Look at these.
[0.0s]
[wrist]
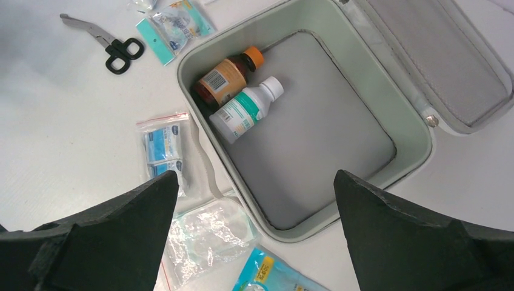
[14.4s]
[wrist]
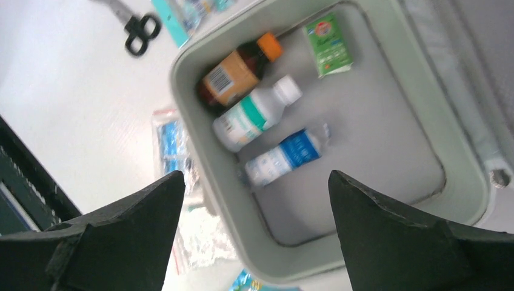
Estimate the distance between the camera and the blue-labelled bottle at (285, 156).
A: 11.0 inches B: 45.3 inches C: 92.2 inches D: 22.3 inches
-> A
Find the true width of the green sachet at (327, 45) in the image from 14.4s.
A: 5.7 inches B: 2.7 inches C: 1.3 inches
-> C
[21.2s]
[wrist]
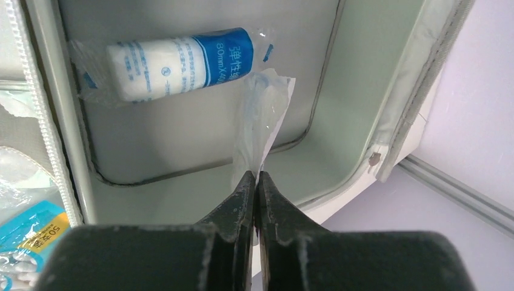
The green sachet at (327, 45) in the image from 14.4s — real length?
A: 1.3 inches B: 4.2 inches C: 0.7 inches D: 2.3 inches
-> D
